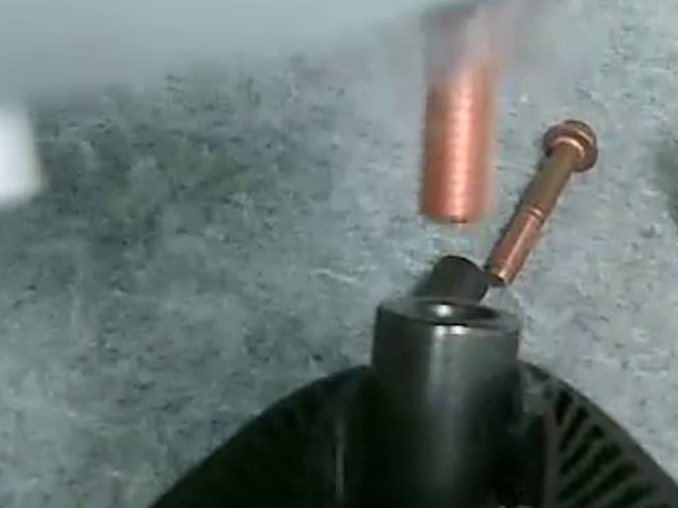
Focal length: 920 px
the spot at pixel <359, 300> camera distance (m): 0.277
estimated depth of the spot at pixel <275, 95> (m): 0.334
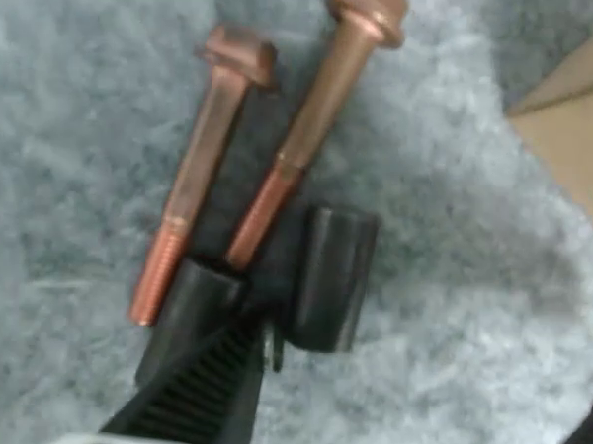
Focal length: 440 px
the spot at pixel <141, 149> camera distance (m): 0.112
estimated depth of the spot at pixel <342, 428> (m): 0.116
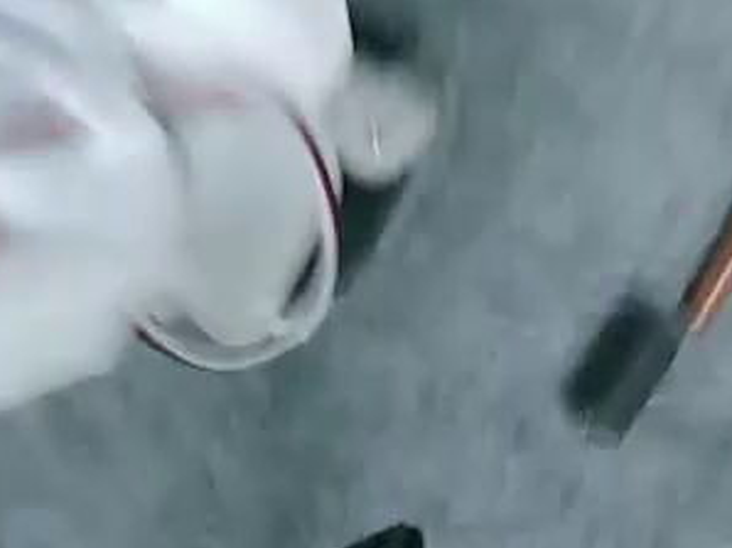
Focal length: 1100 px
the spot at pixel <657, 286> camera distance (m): 0.302
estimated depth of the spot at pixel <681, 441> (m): 0.288
